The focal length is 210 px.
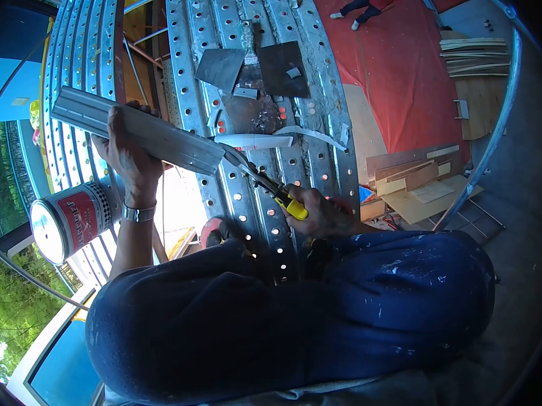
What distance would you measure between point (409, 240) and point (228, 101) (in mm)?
420

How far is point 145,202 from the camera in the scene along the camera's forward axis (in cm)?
23.5

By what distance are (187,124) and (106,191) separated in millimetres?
301

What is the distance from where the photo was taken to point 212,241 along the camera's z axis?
46.4 cm

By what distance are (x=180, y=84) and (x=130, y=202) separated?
0.330m

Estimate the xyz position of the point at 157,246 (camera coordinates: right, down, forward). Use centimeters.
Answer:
(-31.8, 12.4, 51.8)

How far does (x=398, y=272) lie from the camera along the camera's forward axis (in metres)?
0.157

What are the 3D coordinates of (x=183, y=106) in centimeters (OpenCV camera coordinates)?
(-19.9, -22.1, 40.9)

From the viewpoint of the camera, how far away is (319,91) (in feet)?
1.378

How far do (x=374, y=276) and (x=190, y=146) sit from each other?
0.267 m

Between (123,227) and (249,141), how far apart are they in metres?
0.285

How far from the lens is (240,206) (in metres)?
0.479

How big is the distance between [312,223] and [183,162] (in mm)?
207

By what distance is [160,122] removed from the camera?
22.9 cm

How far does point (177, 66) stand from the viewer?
38.2 cm

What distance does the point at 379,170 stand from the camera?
3.138 meters

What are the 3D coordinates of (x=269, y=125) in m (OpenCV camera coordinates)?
(-0.002, -0.168, 0.427)

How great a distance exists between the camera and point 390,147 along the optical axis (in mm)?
3024
